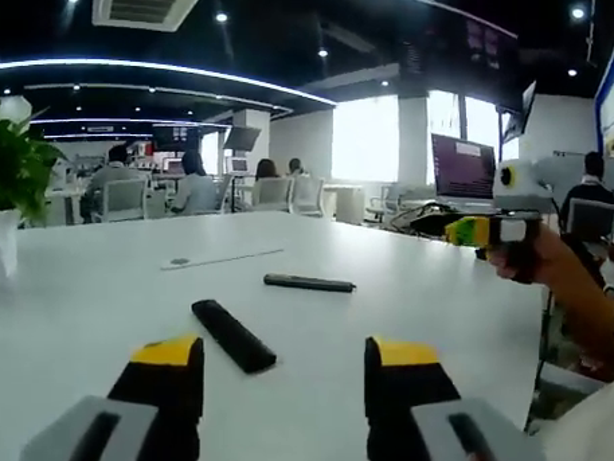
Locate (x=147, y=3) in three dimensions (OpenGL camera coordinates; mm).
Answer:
(-1325, 1962, -1543)

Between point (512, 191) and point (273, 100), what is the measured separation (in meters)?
6.097

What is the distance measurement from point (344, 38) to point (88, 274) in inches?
158.14

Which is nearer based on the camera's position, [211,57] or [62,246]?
[62,246]

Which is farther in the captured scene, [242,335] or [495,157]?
[495,157]

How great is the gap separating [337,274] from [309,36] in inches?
148.96

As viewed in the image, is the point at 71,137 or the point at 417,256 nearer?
the point at 417,256

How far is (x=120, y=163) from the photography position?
7.500 feet

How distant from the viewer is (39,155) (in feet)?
1.121

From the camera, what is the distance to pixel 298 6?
2456 mm

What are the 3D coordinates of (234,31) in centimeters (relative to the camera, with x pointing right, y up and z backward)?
(-88.6, 259.2, -293.4)

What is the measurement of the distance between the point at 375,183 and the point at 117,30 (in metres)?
4.884

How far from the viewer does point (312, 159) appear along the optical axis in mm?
5943

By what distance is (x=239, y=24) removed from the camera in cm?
278.3

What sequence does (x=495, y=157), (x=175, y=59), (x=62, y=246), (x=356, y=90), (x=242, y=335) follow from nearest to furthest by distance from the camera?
1. (x=242, y=335)
2. (x=62, y=246)
3. (x=495, y=157)
4. (x=175, y=59)
5. (x=356, y=90)

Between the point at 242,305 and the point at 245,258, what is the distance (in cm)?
22.3

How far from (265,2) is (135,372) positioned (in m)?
3.441

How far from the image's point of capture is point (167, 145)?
3.188 metres

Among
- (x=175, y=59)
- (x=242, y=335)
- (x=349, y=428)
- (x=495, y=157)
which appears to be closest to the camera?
(x=349, y=428)

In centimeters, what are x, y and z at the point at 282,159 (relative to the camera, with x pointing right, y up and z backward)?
(-54.4, 164.0, -636.9)

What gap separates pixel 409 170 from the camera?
15.630ft

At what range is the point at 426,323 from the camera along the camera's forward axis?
0.344 m

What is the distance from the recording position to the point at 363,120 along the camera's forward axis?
524.5 cm
